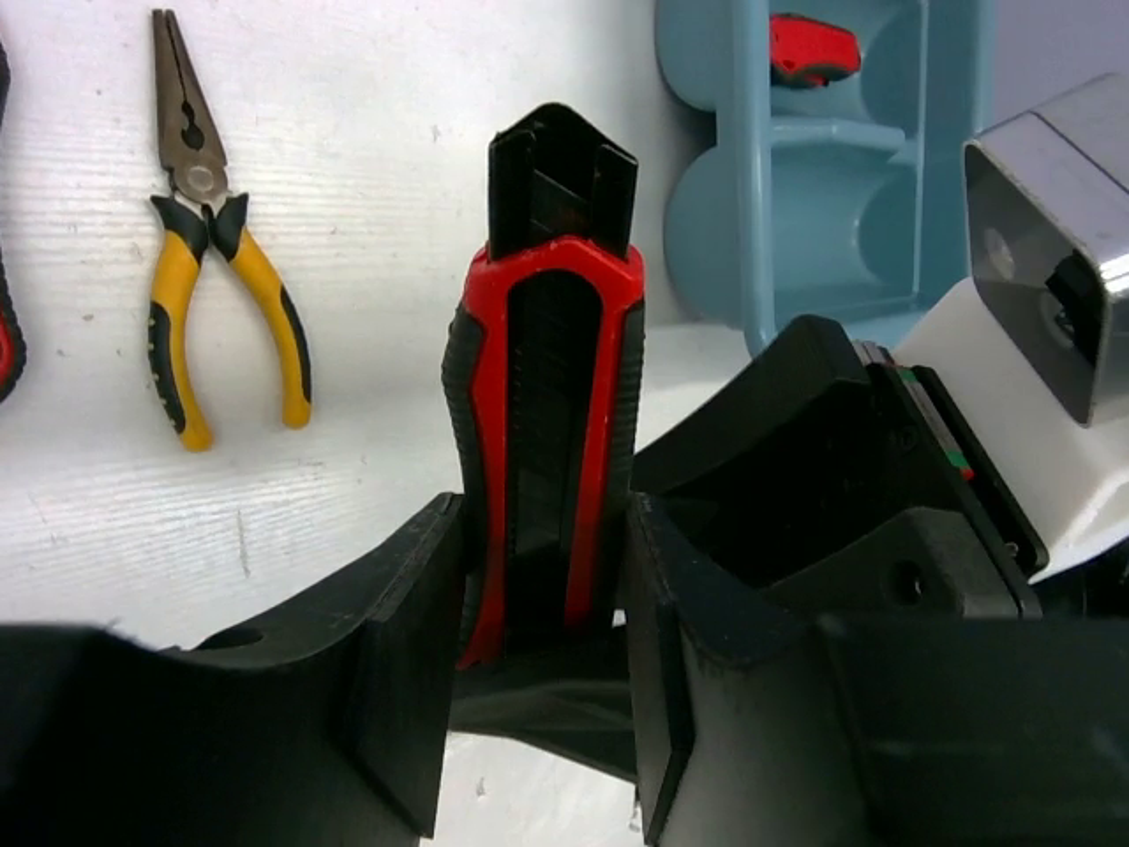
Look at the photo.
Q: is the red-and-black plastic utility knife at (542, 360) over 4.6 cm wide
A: No
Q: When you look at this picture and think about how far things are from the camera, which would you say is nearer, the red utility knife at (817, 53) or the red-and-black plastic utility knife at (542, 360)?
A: The red-and-black plastic utility knife
